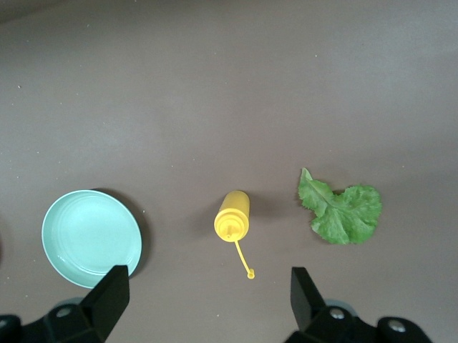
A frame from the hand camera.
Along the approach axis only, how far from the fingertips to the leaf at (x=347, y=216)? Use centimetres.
32cm in the pointing direction.
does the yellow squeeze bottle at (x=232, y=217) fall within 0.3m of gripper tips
Yes
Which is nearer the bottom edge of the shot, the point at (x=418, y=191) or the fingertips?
The fingertips are closer to the bottom edge than the point at (x=418, y=191).
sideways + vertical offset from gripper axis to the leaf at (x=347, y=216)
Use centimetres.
To center the leaf at (x=347, y=216) on the tool axis, the gripper moves 22cm right and 6cm down.
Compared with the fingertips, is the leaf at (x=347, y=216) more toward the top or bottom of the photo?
The leaf at (x=347, y=216) is closer to the top edge than the fingertips.
